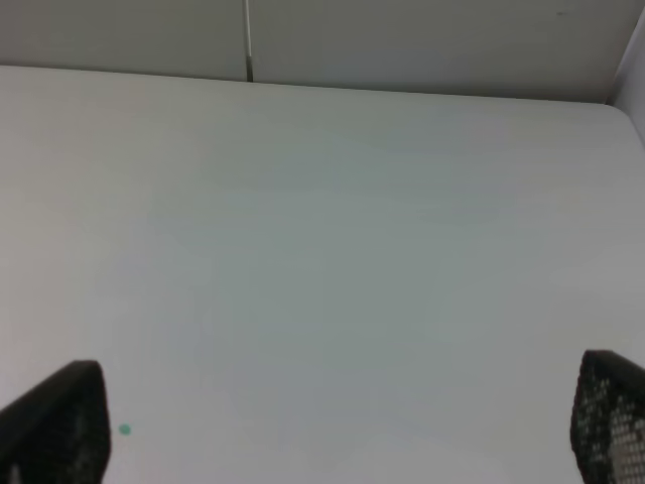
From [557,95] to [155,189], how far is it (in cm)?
47.0

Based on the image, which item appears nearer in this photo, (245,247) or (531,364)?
(531,364)

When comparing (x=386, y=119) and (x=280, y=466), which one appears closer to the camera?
(x=280, y=466)

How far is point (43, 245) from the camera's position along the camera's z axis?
1.593 ft

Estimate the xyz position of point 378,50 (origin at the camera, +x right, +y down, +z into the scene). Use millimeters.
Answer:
(59, -212, 679)

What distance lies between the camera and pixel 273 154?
58.1 cm

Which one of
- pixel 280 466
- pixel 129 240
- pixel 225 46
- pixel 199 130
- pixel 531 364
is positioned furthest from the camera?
pixel 225 46

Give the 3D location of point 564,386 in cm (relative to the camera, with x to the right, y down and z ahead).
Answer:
(16.5, 9.8, 42.6)

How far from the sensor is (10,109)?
0.609 m

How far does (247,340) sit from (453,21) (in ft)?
1.379

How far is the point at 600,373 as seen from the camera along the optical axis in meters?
0.109

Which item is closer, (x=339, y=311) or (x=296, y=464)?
(x=296, y=464)

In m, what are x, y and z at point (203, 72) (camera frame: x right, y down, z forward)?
(-0.138, -0.194, 0.701)

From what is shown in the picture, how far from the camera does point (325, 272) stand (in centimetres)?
48.4

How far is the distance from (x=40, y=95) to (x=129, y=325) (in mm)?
317

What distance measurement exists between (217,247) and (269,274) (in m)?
0.052

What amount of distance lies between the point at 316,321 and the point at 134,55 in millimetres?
411

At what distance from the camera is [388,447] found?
38.8 cm

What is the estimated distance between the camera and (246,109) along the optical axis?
0.629 metres

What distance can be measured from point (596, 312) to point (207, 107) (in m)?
0.410

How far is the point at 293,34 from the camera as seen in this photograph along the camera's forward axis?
0.666m

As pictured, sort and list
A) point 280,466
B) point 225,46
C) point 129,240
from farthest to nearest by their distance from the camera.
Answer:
point 225,46, point 129,240, point 280,466

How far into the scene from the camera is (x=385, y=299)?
18.44 inches
